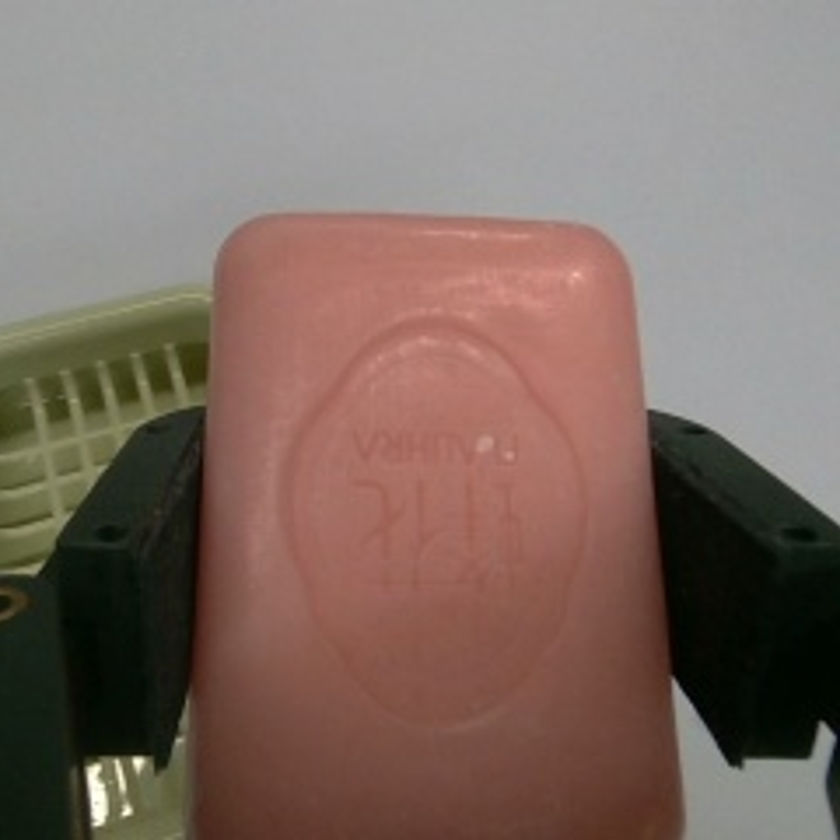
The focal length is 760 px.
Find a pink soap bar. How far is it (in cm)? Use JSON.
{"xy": [432, 673], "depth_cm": 7.6}
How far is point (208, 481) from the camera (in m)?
0.083
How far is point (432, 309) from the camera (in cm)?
8.4
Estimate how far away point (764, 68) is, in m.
0.287
